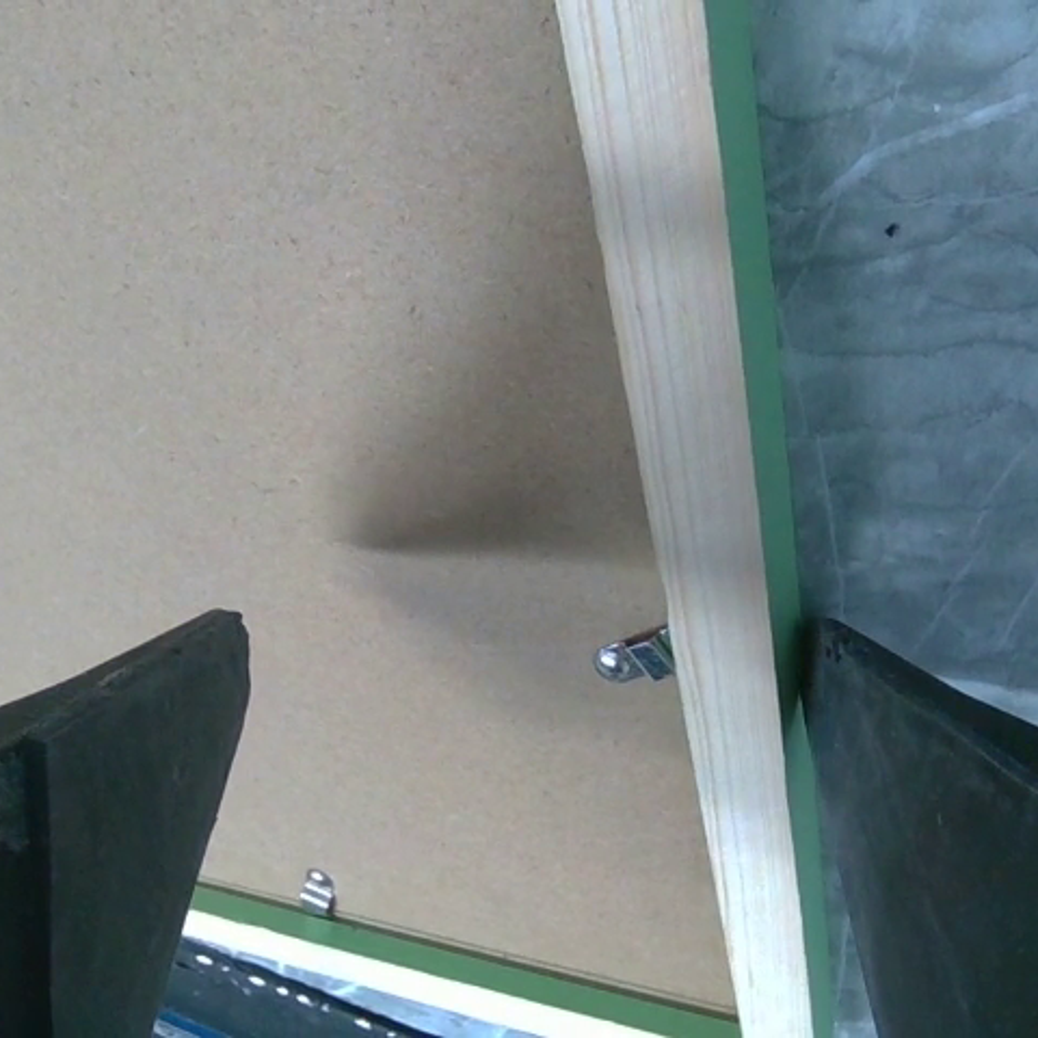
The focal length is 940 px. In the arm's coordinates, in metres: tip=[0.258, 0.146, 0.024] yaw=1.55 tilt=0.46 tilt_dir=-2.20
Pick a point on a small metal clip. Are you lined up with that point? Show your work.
Small metal clip: at (639, 658)
Spot straight below the gripper: (558, 575)
Gap right in the picture ≈ 0.015 m
Gap up in the picture ≈ -0.012 m
Picture right, in the arm's axes = (cos(yaw), sin(yaw)) = (cos(1.55), sin(1.55)) = (0.021, 1.000)
Picture up, in the arm's axes = (-sin(yaw), cos(yaw)) = (-1.000, 0.021)
Move = gap right · picture right + gap up · picture up = 0.015 · (0.021, 1.000) + (-0.012) · (-1.000, 0.021) = (0.012, 0.015) m
New position = tip + move = (0.258, 0.146) + (0.012, 0.015) = (0.270, 0.161) m
Distance to move = √(0.012² + 0.015²) = 0.019 m
Lined up (within 0.02 m)? 0.019 < 0.02, so yes
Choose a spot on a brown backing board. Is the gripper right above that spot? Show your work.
Brown backing board: at (117, 312)
Spot straight below the gripper: (558, 575)
Gap right in the picture ≈ -0.084 m
Gap up in the picture ≈ 0.035 m
Picture right, in the arm's axes = (cos(yaw), sin(yaw)) = (cos(1.55), sin(1.55)) = (0.021, 1.000)
Picture up, in the arm's axes = (-sin(yaw), cos(yaw)) = (-1.000, 0.021)
Move = gap right · picture right + gap up · picture up = -0.084 · (0.021, 1.000) + 0.035 · (-1.000, 0.021) = (-0.037, -0.083) m
New position = tip + move = (0.258, 0.146) + (-0.037, -0.083) = (0.221, 0.063) m
Distance to move = √((-0.037)² + (-0.083)²) = 0.091 m
Lined up (within 0.02 m)? 0.091 ≥ 0.02, so no
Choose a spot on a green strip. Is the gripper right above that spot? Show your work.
Green strip: at (721, 44)
Spot straight below the gripper: (558, 575)
Gap right in the picture ≈ 0.022 m
Gap up in the picture ≈ 0.085 m
Picture right, in the arm's axes = (cos(yaw), sin(yaw)) = (cos(1.55), sin(1.55)) = (0.021, 1.000)
Picture up, in the arm's axes = (-sin(yaw), cos(yaw)) = (-1.000, 0.021)
Move = gap right · picture right + gap up · picture up = 0.022 · (0.021, 1.000) + 0.085 · (-1.000, 0.021) = (-0.085, 0.024) m
New position = tip + move = (0.258, 0.146) + (-0.085, 0.024) = (0.173, 0.170) m
Distance to move = √((-0.085)² + 0.024²) = 0.088 m
Lined up (within 0.02 m)? 0.088 ≥ 0.02, so no
